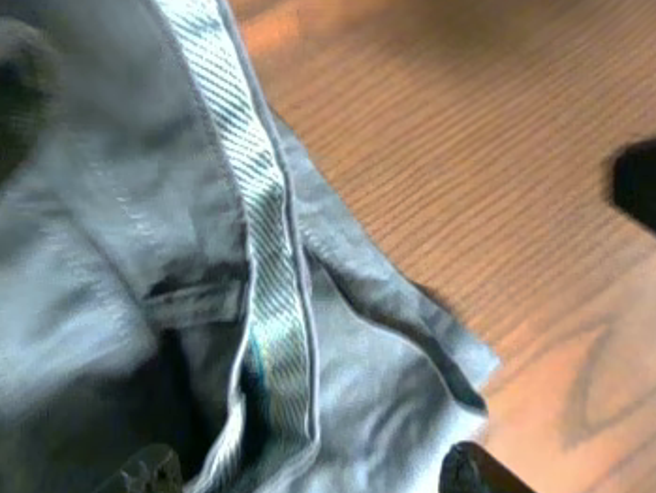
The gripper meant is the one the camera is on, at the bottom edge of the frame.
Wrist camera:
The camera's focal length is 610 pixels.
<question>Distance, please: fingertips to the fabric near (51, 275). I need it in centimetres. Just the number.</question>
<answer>12.8</answer>
